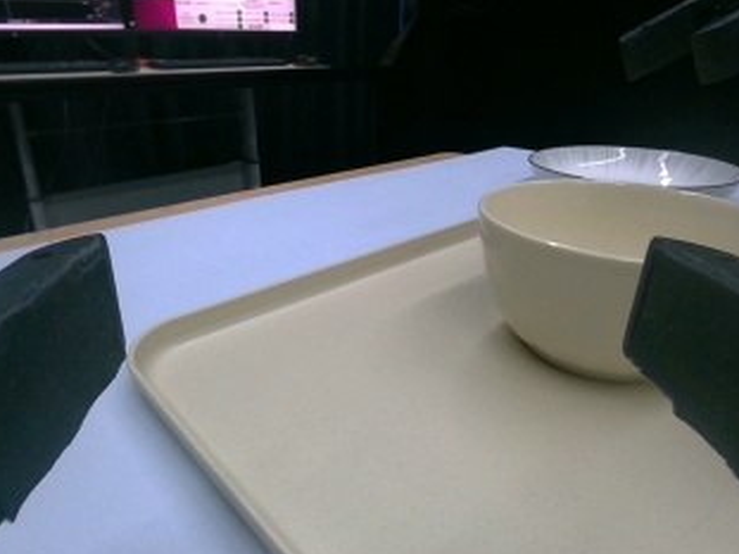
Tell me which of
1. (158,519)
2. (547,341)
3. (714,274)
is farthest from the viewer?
(547,341)

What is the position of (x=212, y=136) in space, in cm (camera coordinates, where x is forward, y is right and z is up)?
(193.2, -59.8, 53.4)

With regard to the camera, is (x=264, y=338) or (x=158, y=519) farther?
(x=264, y=338)

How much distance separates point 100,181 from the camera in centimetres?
176.8

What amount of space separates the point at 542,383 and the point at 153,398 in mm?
160

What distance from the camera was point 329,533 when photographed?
15.3 centimetres

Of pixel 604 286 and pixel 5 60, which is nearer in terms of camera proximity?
pixel 604 286

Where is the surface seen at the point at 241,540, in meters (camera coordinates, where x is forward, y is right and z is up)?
(0.149, -0.038, -0.078)

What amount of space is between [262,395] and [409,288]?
0.126m

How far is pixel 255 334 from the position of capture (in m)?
0.256

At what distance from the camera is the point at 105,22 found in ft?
4.801

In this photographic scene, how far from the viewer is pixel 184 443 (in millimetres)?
171

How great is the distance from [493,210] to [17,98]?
1.032 m

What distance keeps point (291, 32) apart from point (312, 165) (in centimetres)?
52.2

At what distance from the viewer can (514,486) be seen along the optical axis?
17.2 cm

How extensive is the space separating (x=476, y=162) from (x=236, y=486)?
0.588 meters

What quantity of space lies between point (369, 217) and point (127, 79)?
87.8cm

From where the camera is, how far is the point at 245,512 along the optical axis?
0.144 m

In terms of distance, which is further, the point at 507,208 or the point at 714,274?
the point at 507,208

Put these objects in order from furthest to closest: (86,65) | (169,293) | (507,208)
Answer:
(86,65) → (169,293) → (507,208)

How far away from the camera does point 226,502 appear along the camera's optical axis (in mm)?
161

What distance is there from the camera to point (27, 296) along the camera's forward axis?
0.192 ft

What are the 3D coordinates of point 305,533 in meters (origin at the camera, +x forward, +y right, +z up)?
(0.152, -0.019, -0.077)
